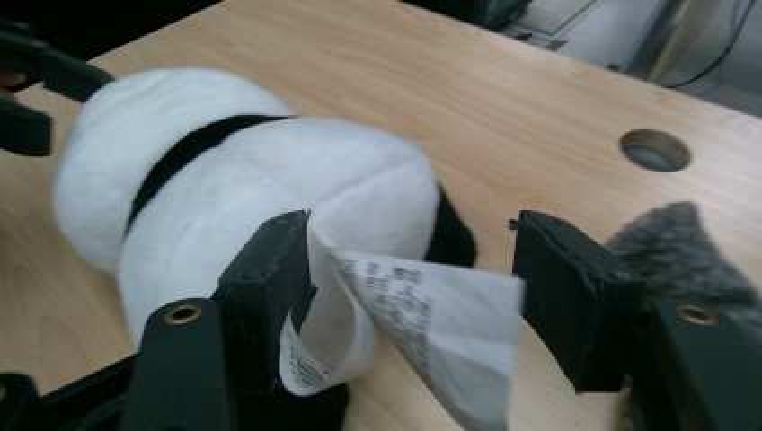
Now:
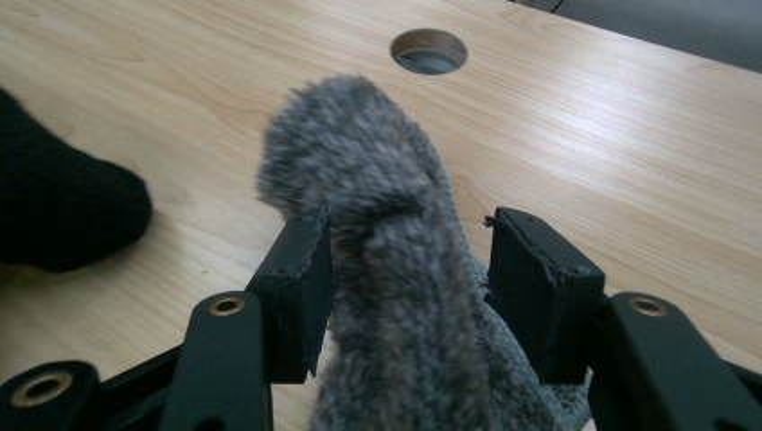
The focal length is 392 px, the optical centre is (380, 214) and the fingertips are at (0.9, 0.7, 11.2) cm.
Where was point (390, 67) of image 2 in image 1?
[620, 161]
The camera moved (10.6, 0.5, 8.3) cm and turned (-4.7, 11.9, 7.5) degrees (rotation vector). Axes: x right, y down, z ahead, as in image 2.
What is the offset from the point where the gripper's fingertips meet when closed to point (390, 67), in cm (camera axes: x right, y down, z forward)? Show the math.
Same point in image 1: (620, 161)
Lens distortion: small
With the camera's turn undone = (620, 161) rotated by (4.7, -11.9, -7.5) degrees = (513, 111)
Parallax in x = 513 - 390 = 123 px
Pixels from centre = 513 - 380 = 133 px
Depth = (focal length × move right - pixels from centre × move ahead) / parallax = (392 × 10.6 - 133 × 8.3) / 123 = (4155.2 - 1103.9) / 123 = 3051.3 / 123 = 24.8 cm
Right of the camera = (x - centre x) × depth / focal length = (390 - 380) × 24.8 / 392 = 0.6 cm
Down from the camera = (y - centre y) × depth / focal length = (67 - 214) × 24.8 / 392 = -9.3 cm
From the fingertips = (right, down, depth) - fingertips = (0.6, -9.3, 24.8) - (0.9, 0.7, 11.2) = (-0.3, -10.0, 13.6) cm
Would closing now pinch that exact spot? no
